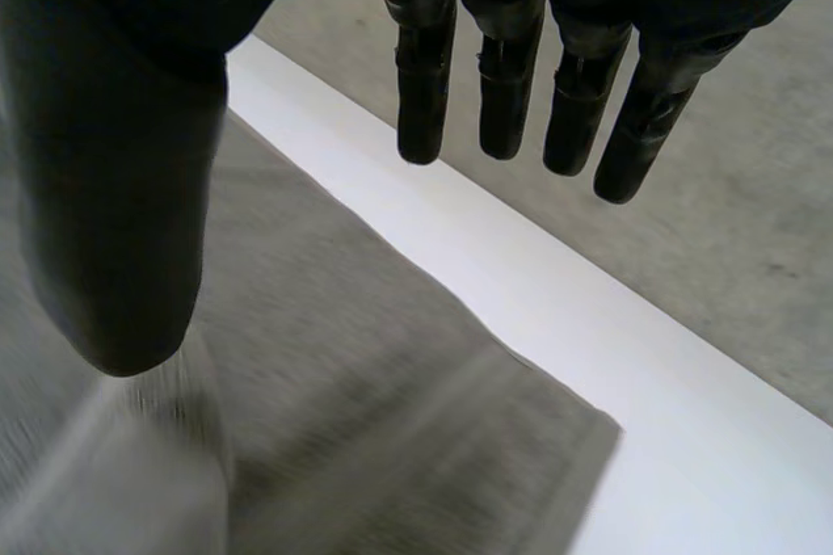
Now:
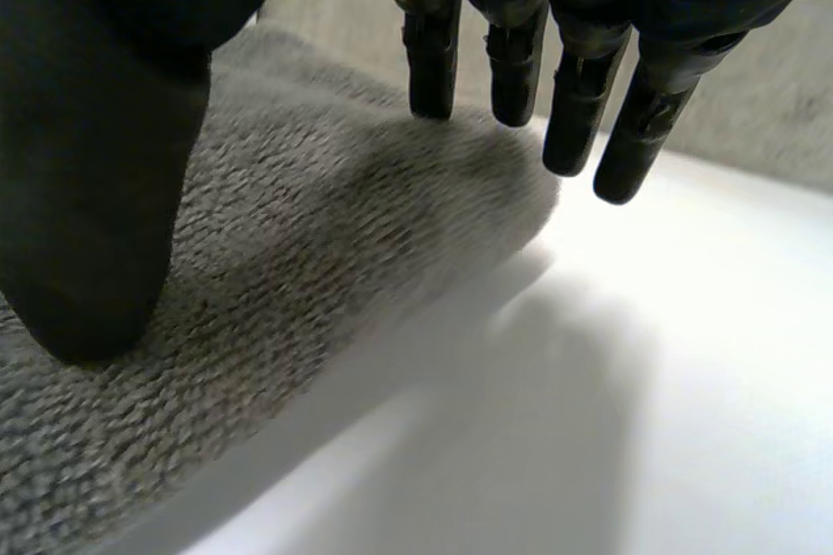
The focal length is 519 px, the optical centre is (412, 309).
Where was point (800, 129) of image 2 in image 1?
[593, 211]
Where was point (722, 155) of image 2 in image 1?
[537, 215]
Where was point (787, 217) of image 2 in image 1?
[548, 277]
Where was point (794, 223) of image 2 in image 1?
[549, 283]
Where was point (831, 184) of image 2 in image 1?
[604, 261]
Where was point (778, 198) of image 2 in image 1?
[556, 261]
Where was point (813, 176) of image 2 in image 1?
[595, 251]
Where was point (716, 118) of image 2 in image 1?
[539, 183]
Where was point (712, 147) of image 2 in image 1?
[532, 206]
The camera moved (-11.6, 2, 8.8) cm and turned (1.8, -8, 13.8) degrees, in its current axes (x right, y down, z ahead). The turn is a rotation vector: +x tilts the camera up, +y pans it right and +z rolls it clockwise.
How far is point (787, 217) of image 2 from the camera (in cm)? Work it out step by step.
Same point in image 1: (548, 277)
Lens distortion: small
Corrected for the turn = (548, 277) rotated by (-1.8, 8, -13.8) degrees = (617, 250)
Shift in x = 617 - 787 = -170 px
Pixels from centre = 617 - 412 = 205 px
Depth = (focal length * move right - pixels from centre * move ahead) / shift = (519 * (-11.6) - 205 * 8.8) / (-170) = (-6020.4 - 1804) / (-170) = -7824.4 / (-170) = 46.0 cm
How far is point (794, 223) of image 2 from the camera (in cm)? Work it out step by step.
Same point in image 1: (549, 283)
Lens distortion: small
Corrected for the turn = (549, 283) rotated by (-1.8, 8, -13.8) degrees = (620, 256)
Shift in x = 620 - 794 = -174 px
Pixels from centre = 620 - 412 = 208 px
Depth = (focal length * move right - pixels from centre * move ahead) / shift = (519 * (-11.6) - 208 * 8.8) / (-174) = (-6020.4 - 1830.4) / (-174) = -7850.8 / (-174) = 45.1 cm
